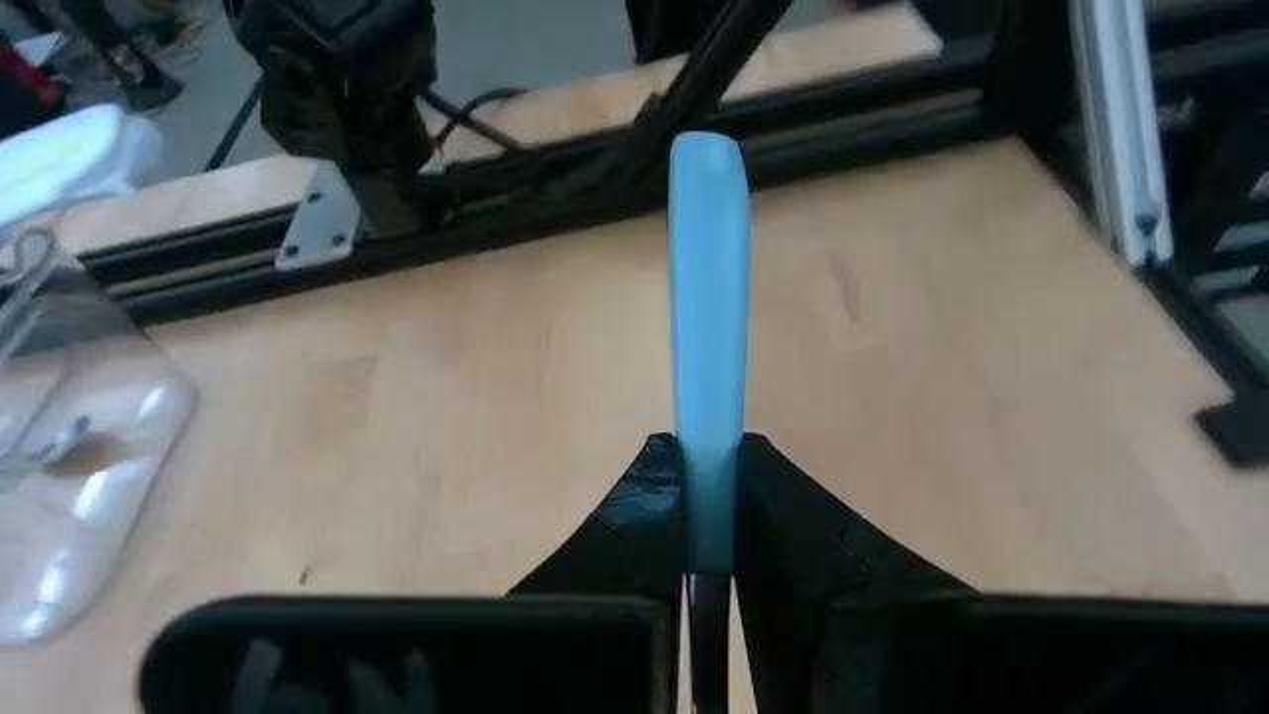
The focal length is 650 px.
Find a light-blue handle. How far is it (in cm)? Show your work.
Pixel: (706, 165)
Edge pixels: (708, 133), (708, 574)
Size in the image = 574 - 133 = 441 px
True size ~ 7.0 cm
Depth = focal length * true size / size in the image = 650 * 7.0 / 441 = 10.3 cm
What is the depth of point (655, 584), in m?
0.060
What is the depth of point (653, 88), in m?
0.464
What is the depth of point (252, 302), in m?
0.406
